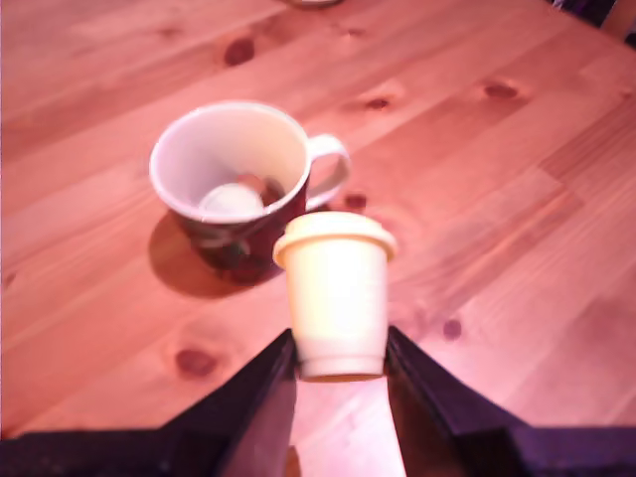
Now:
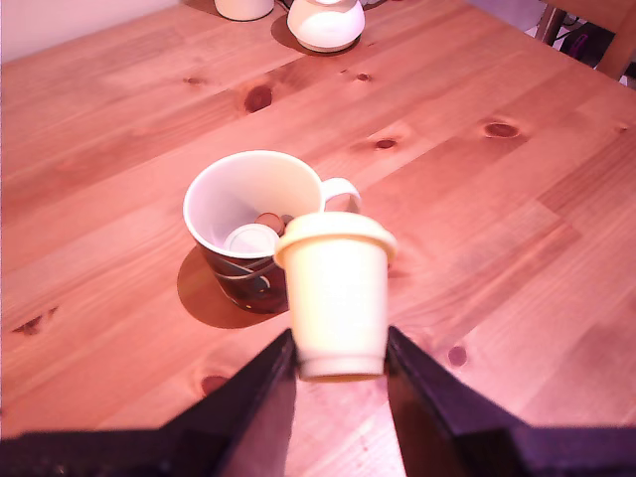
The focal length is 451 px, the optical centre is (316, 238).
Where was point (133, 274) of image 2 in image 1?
[99, 241]
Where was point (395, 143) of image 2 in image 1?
[387, 103]
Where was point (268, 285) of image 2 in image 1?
[249, 251]
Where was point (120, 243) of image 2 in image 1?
[85, 207]
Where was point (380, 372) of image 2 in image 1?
on the gripper
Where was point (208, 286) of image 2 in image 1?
[182, 253]
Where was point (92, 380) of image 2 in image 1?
[53, 355]
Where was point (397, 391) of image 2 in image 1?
on the gripper
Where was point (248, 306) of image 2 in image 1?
[228, 275]
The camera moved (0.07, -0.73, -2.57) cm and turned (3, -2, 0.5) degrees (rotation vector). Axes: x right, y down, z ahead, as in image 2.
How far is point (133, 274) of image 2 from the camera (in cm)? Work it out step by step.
Same point in image 1: (99, 241)
Lens distortion: small
Corrected for the turn = (99, 241) rotated by (-3, 2, -0.5) degrees = (118, 266)
Disparity in x = 118 - 133 = -15 px
Pixels from centre = 118 - 316 = -198 px
Depth = (focal length · move right - pixels from centre · move ahead) / disparity = (451 · 0.07 - (-198) · (-2.57)) / (-15) = (31.57 - 508.86) / (-15) = -477.29 / (-15) = 31.8 cm
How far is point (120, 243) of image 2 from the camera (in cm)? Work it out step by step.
Same point in image 1: (85, 207)
Lens distortion: small
Corrected for the turn = (85, 207) rotated by (-3, 2, -0.5) degrees = (105, 233)
Disparity in x = 105 - 120 = -15 px
Pixels from centre = 105 - 316 = -211 px
Depth = (focal length · move right - pixels from centre · move ahead) / disparity = (451 · 0.07 - (-211) · (-2.57)) / (-15) = (31.57 - 542.27) / (-15) = -510.7 / (-15) = 34.0 cm
